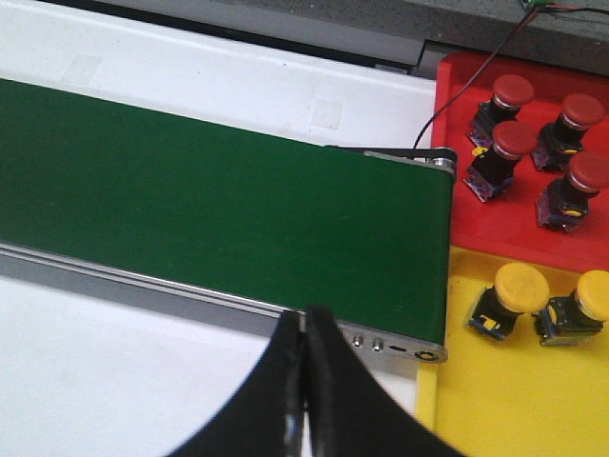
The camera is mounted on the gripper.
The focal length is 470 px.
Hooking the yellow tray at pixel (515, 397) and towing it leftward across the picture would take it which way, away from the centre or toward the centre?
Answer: Toward the centre.
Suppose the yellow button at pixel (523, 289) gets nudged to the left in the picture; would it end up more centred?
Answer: Yes.
